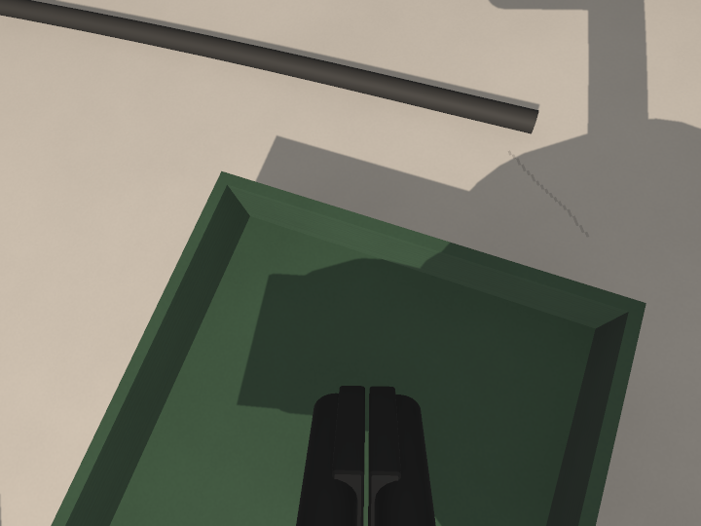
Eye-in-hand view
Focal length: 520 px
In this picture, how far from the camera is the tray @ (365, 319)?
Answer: 137mm.
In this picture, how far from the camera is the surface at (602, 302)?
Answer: 112mm.
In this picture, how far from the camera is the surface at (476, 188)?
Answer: 148mm.
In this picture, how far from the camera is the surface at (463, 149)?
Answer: 152mm.
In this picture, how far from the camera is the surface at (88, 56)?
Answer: 177mm.
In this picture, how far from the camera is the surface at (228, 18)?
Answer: 176mm.
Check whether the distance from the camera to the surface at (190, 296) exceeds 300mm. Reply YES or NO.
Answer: NO.
